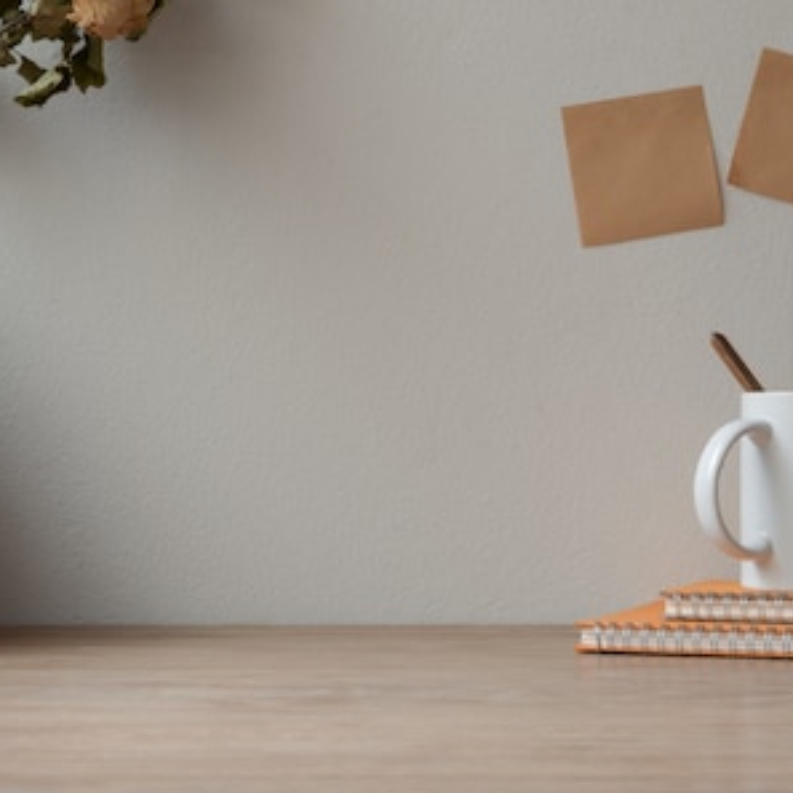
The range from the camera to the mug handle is 1.4 m.
